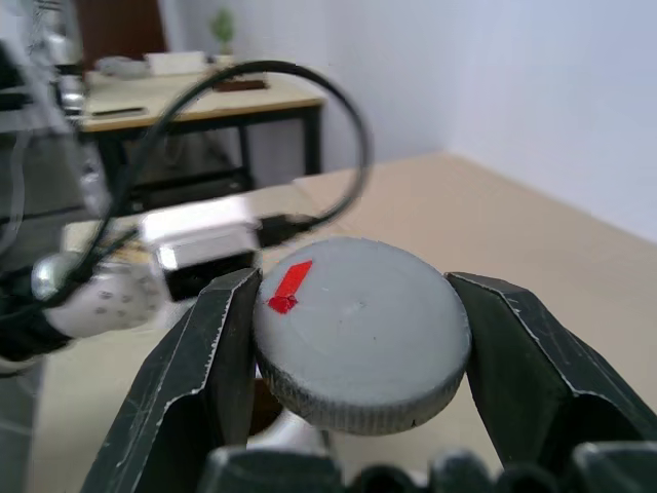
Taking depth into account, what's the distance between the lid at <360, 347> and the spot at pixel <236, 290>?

around 0.027 meters

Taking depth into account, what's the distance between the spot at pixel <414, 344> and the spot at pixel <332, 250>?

around 0.034 meters

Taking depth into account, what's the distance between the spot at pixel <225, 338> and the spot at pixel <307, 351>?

around 0.017 meters

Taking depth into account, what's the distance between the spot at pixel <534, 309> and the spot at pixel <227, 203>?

around 0.139 meters

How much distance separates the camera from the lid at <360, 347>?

around 0.079 meters

